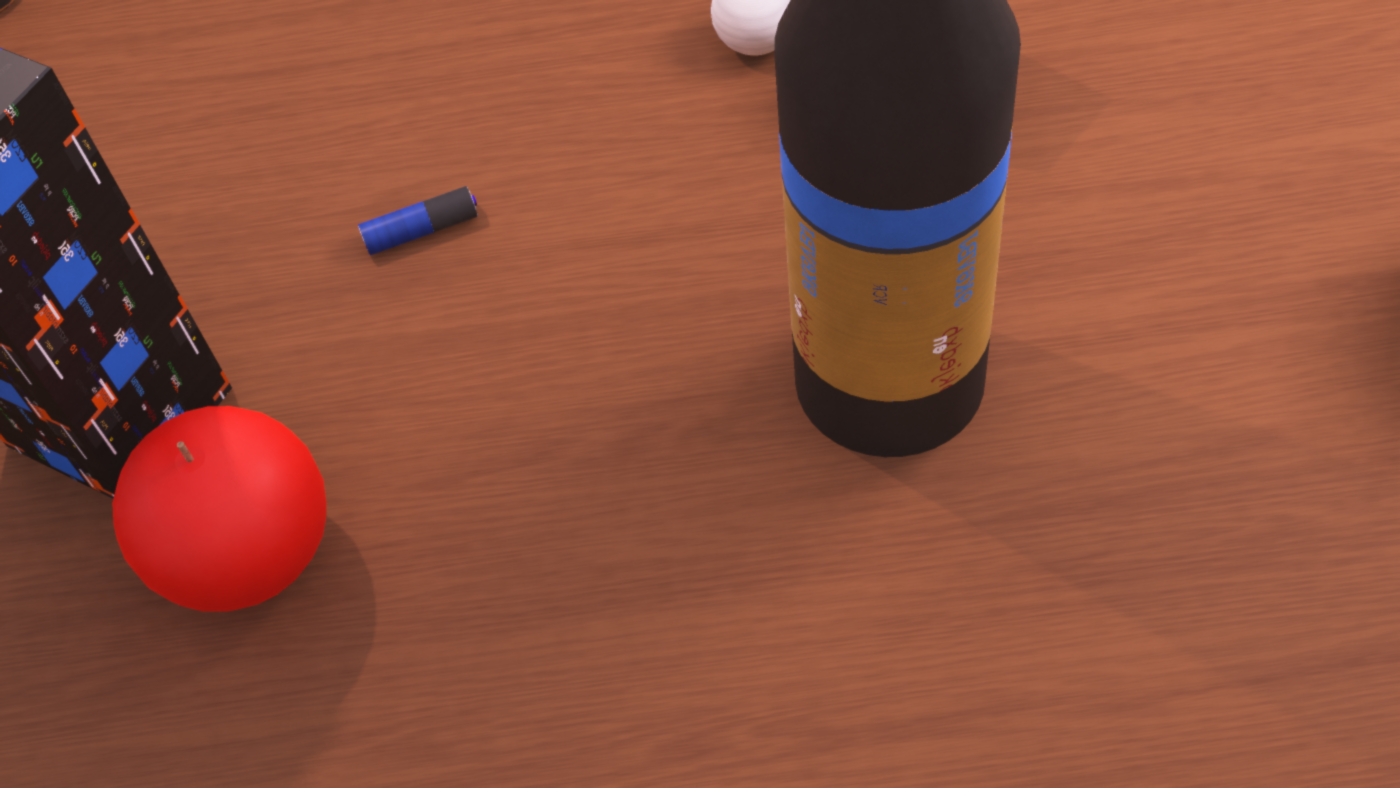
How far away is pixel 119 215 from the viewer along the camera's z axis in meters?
0.601

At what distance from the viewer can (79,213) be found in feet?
1.910

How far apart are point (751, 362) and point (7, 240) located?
0.284 m

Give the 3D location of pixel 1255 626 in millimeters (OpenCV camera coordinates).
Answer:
(199, 83, 607)

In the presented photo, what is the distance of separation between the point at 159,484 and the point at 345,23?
30.5 cm

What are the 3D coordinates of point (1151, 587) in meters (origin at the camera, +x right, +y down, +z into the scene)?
(0.165, 0.071, 0.619)

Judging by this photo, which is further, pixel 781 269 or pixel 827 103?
pixel 781 269

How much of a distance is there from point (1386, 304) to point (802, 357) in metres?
0.241

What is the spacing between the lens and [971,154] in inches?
20.51

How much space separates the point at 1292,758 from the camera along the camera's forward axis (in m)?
0.579

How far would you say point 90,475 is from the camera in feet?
2.180

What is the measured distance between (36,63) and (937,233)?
296 mm

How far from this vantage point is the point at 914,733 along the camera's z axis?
595mm

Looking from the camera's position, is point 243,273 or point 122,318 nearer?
point 122,318

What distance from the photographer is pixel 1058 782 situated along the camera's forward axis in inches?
22.88

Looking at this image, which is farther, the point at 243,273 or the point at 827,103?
the point at 243,273

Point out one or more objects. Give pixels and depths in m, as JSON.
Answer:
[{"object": "battery", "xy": [418, 220], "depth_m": 0.728}]

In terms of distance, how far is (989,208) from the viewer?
0.554 m
